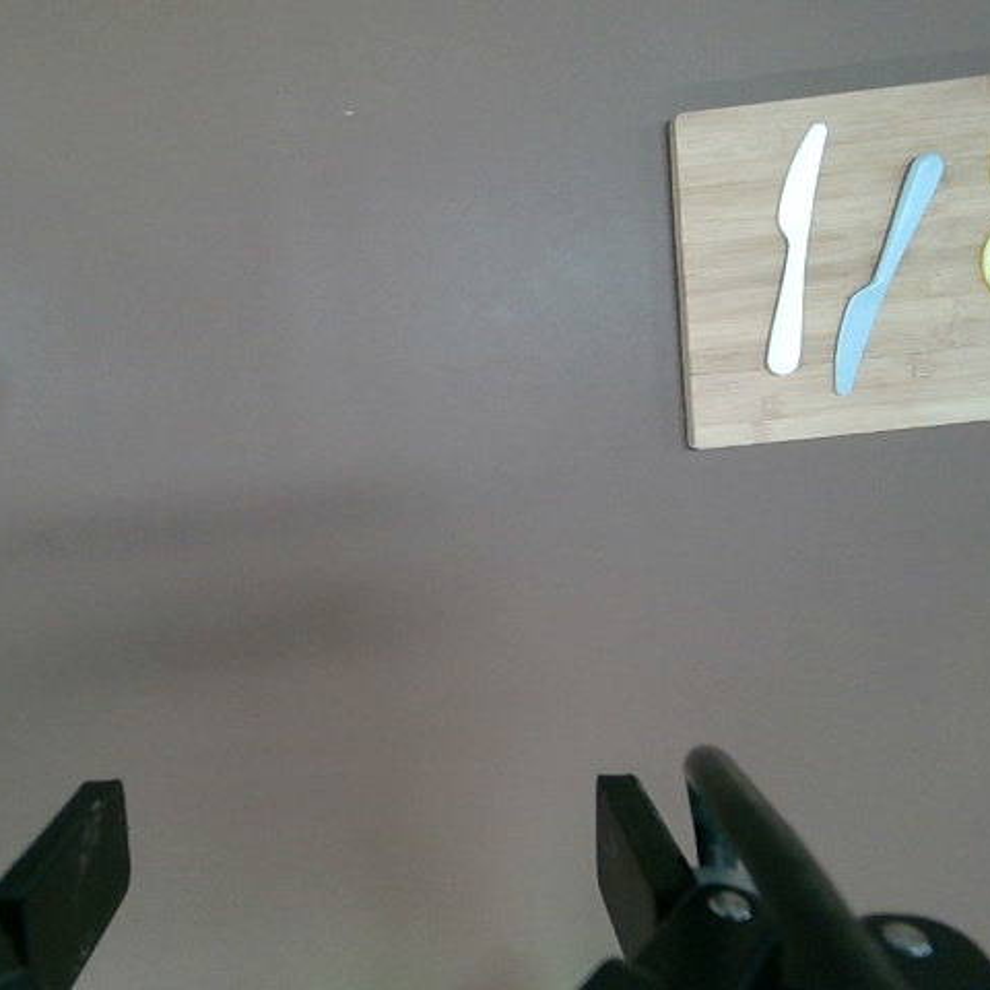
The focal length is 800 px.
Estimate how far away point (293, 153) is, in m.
0.582
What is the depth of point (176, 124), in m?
0.580
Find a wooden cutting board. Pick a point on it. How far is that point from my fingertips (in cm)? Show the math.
Where the fingertips would meet: at (360, 788), depth ≈ 16.4 cm
Wooden cutting board: at (955, 351), depth ≈ 57.7 cm
Forward = object depth - fingertip depth = 57.7 - 16.4 = 41.3 cm
Right of the fingertips ≈ 40.7 cm
Down from the fingertips ≈ -16.7 cm
Total distance = sqrt(forward^2 + right^2 + down^2) = sqrt(41.3^2 + 40.7^2 + (-16.7)^2) = 60.3 cm
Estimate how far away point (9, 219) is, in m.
0.593
